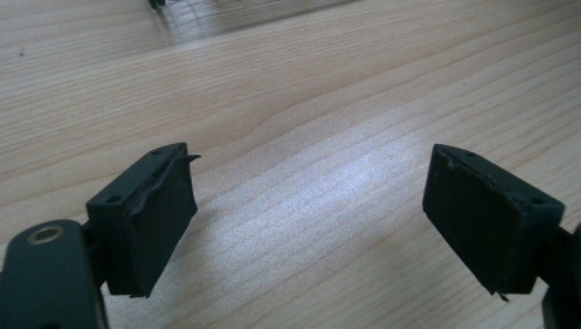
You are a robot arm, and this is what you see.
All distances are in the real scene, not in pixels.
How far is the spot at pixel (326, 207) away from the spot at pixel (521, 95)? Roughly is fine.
Roughly 0.13 meters.
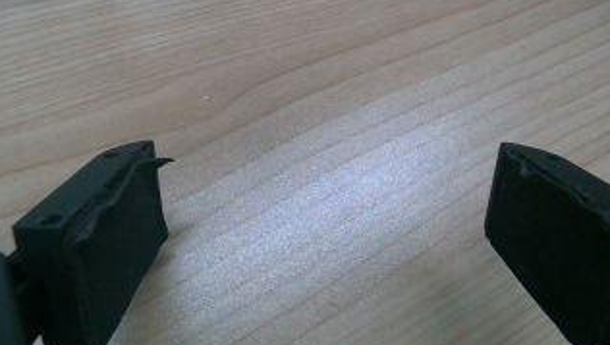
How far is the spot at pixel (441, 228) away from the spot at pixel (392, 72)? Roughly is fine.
Roughly 0.06 meters.
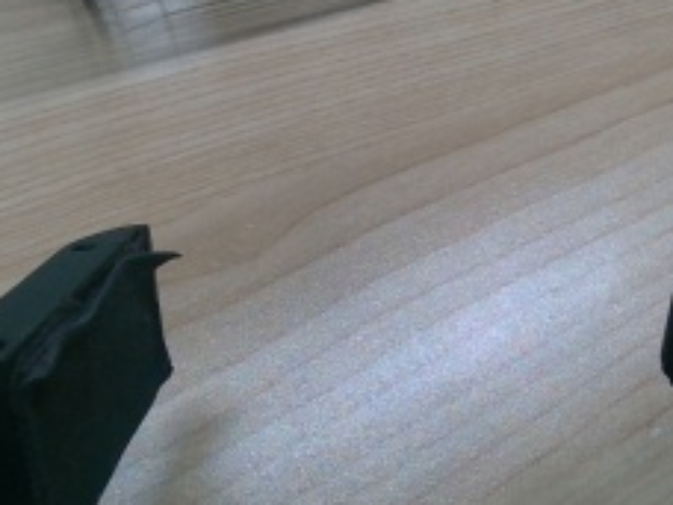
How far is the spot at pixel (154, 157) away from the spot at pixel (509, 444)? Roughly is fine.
Roughly 0.10 meters.
